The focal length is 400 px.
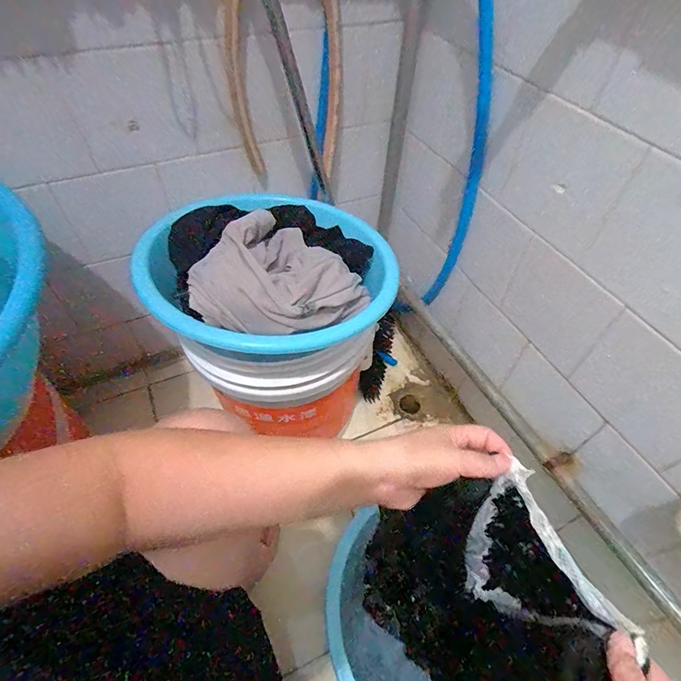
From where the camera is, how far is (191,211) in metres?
0.579

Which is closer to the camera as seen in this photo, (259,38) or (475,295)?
(259,38)

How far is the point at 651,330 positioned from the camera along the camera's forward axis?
44.6 cm

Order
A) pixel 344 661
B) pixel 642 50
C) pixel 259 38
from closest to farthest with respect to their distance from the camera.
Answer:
pixel 642 50, pixel 344 661, pixel 259 38

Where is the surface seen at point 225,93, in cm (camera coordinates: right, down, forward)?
(-17.0, -36.6, 59.7)

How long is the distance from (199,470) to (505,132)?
1.763 feet

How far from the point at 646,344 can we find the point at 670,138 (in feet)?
0.703

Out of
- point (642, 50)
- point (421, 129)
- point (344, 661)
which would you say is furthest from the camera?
point (421, 129)

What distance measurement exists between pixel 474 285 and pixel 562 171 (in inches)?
9.43

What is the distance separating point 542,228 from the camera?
1.752 feet

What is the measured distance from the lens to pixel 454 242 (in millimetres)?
703

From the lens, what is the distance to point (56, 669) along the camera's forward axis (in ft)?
0.893

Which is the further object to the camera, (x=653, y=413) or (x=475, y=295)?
(x=475, y=295)

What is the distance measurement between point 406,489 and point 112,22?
1.807 feet

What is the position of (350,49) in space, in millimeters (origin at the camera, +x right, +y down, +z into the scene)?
(16, -441, 611)

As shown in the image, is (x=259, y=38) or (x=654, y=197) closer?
(x=654, y=197)

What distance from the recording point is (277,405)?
582mm

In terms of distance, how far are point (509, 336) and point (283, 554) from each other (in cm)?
55.6

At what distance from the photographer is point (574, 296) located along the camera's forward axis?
53.0 centimetres

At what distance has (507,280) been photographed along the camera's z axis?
2.060ft

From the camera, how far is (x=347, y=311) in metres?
0.501

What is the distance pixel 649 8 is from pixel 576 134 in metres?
0.118

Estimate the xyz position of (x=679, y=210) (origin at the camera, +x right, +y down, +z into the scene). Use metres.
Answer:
(0.324, -0.124, 0.385)
